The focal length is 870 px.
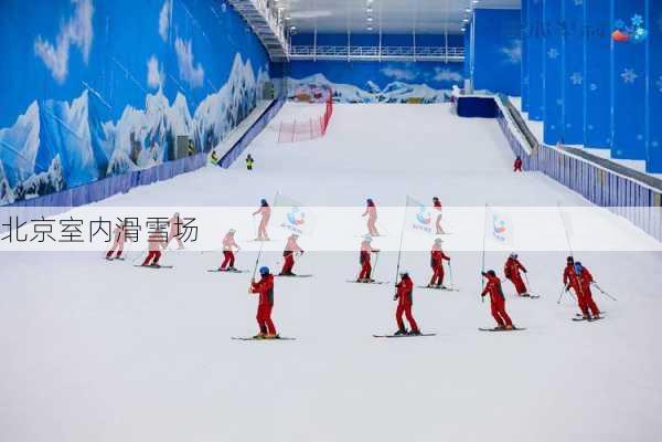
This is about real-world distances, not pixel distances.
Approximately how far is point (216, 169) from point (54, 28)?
11.9 metres

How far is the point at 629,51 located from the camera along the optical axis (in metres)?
24.2

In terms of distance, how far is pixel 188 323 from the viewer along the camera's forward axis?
9.91 meters

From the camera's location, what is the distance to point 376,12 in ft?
159

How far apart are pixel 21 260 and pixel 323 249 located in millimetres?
5016

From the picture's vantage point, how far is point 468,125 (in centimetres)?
3969

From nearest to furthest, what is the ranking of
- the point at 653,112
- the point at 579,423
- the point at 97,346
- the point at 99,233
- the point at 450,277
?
the point at 579,423 → the point at 97,346 → the point at 450,277 → the point at 99,233 → the point at 653,112

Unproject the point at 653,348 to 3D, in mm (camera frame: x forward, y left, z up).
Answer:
(9164, -3386, -1337)

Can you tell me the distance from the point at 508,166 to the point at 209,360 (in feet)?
79.9

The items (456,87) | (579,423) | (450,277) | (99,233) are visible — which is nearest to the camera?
(579,423)

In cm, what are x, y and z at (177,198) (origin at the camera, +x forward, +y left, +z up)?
(2195, 387, 57)

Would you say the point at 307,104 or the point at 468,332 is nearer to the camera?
the point at 468,332

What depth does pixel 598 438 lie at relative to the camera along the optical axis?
6.53m

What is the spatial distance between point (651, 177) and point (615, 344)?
1179cm

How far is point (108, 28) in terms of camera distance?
72.0 ft

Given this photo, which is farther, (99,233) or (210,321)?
(99,233)

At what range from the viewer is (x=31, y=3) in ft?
56.1

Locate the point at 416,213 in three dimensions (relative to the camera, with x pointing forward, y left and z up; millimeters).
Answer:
(12266, -1201, 101)

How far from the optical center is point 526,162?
31328 millimetres

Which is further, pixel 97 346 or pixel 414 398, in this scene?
pixel 97 346

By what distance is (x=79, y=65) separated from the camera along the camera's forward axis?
19891 millimetres

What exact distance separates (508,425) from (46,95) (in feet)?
45.8

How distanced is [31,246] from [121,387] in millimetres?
8085
